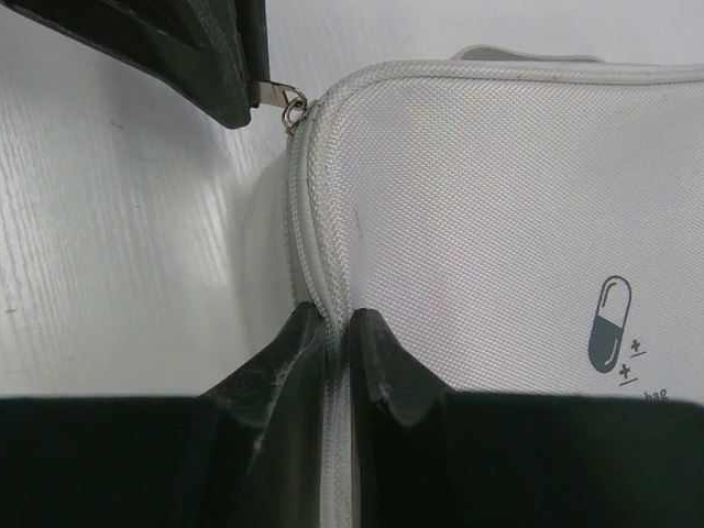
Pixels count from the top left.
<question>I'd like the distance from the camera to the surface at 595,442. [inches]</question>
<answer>About 1.2 inches</answer>
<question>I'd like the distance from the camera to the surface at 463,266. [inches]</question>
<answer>About 5.9 inches</answer>
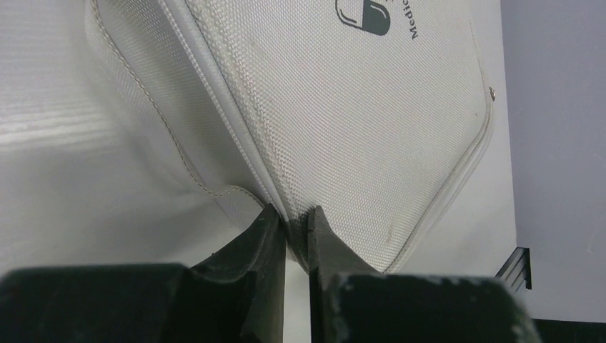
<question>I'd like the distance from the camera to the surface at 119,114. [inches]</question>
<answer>About 6.5 inches</answer>
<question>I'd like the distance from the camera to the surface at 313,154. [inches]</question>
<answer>About 5.4 inches</answer>
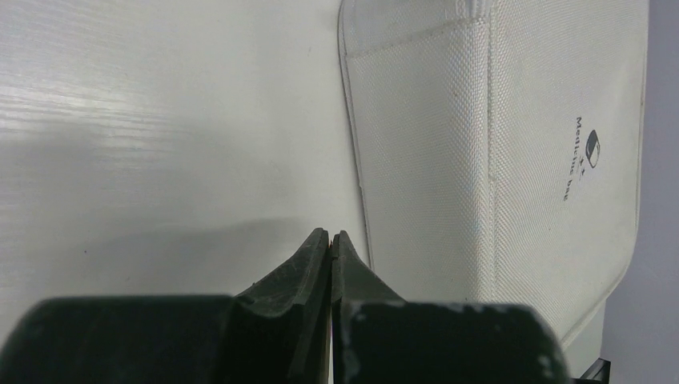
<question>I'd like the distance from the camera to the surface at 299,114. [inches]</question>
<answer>About 7.5 inches</answer>
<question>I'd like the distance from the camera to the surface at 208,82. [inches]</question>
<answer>About 6.3 inches</answer>
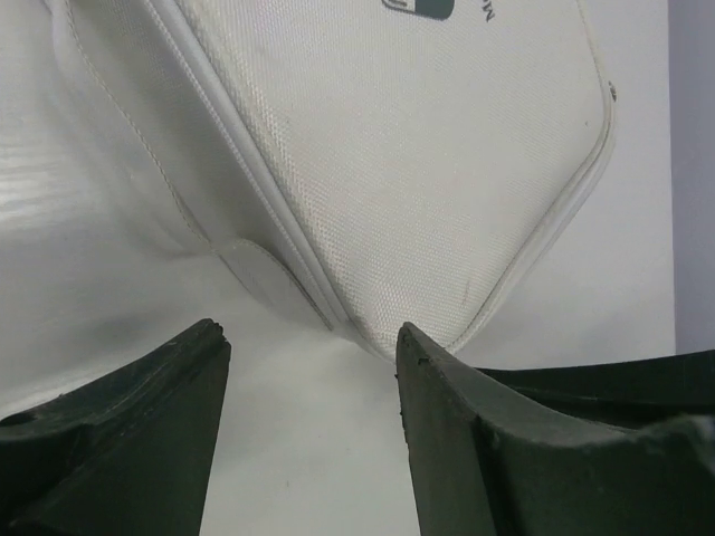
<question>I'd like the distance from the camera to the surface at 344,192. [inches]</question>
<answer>About 6.5 inches</answer>
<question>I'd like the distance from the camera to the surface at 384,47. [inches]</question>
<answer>About 6.8 inches</answer>
